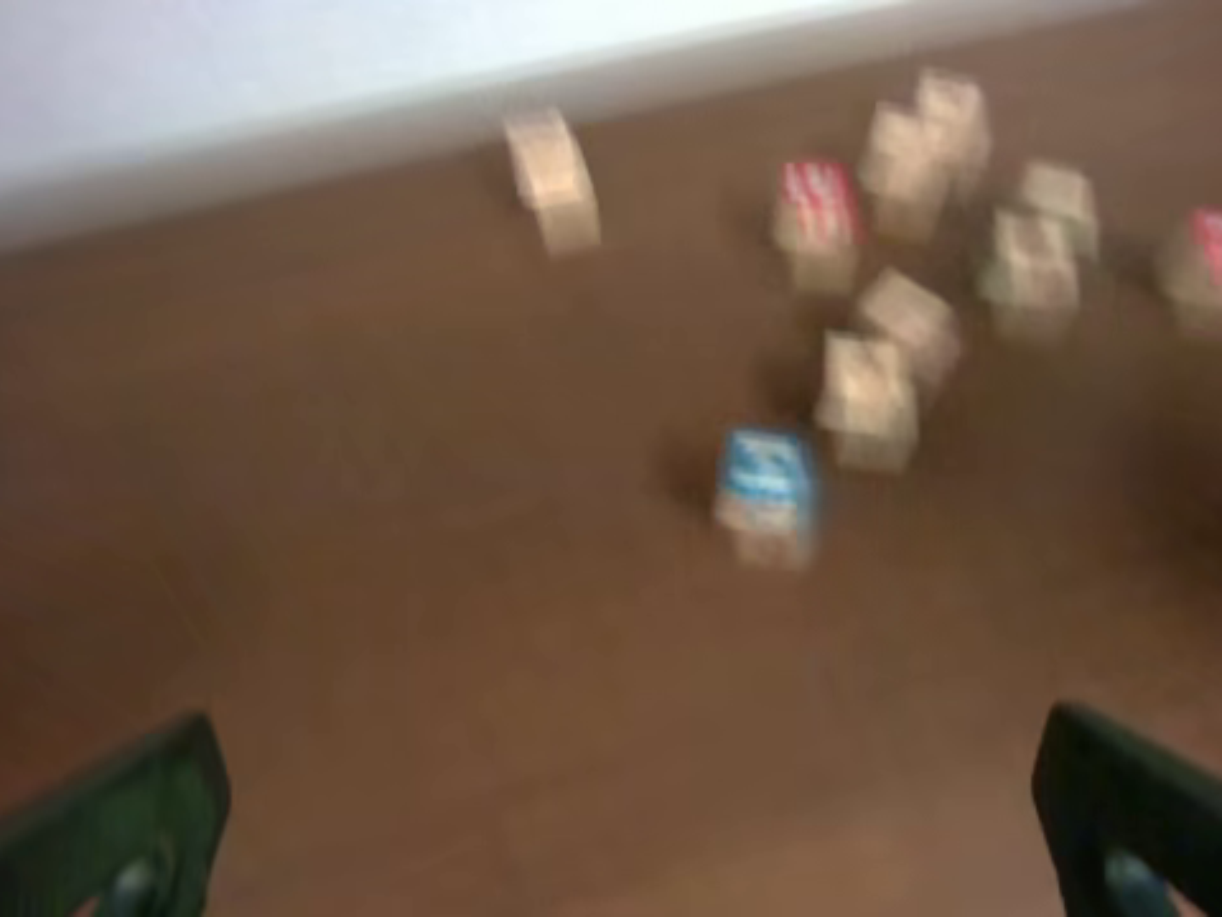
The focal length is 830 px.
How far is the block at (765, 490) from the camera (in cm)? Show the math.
Actual size ~ 5.6 cm
Edge pixels: (762, 563), (769, 431)
Size in pixels = sqrt((769 - 762)**2 + (563 - 431)**2) = 132 px
Distance = focal length * actual size / size in pixels = 830 * 5.6 / 132 = 35.2 cm
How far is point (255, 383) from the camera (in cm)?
40.0
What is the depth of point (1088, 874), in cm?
8.5
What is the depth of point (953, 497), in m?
0.360
